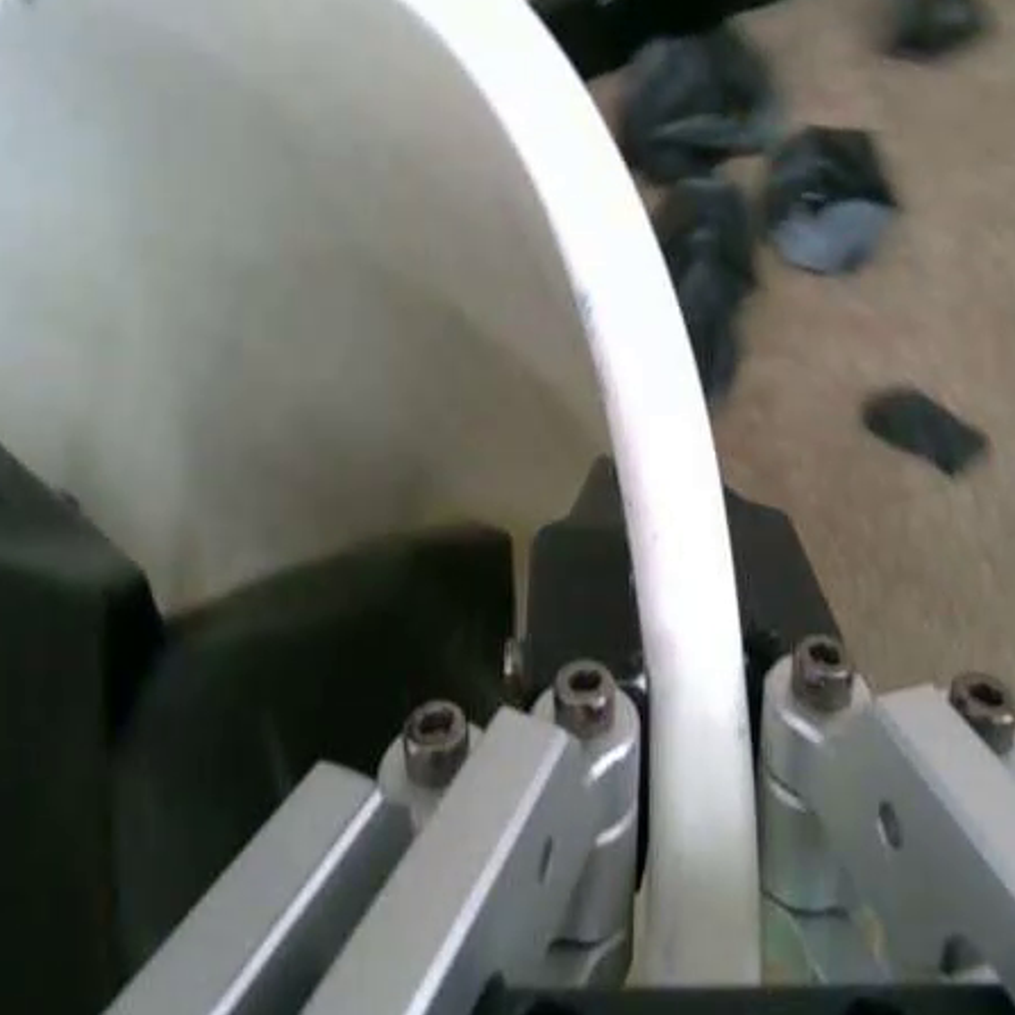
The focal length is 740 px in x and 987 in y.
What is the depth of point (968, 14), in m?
0.375
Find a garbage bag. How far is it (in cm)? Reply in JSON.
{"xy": [698, 103], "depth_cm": 40.3}
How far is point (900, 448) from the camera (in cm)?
32.9
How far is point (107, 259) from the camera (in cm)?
19.1
